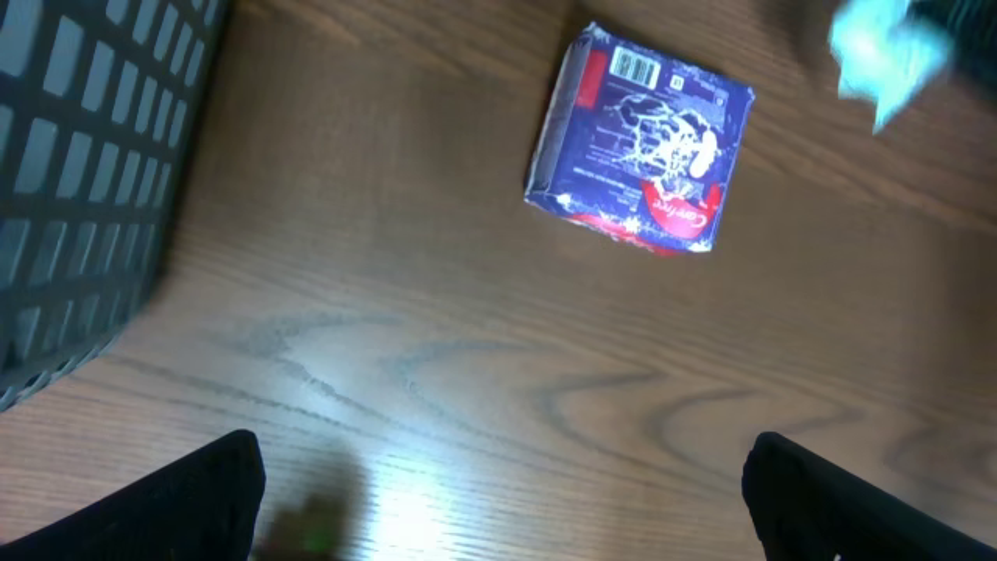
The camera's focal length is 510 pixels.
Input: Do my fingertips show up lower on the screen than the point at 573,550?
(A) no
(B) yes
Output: A
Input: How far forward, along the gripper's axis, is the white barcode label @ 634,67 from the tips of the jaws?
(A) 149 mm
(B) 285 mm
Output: B
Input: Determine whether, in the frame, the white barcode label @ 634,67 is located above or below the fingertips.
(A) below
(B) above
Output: B
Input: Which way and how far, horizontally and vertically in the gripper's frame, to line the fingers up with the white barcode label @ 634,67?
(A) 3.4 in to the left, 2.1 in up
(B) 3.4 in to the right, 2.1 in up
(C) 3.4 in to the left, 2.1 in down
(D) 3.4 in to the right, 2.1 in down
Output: B
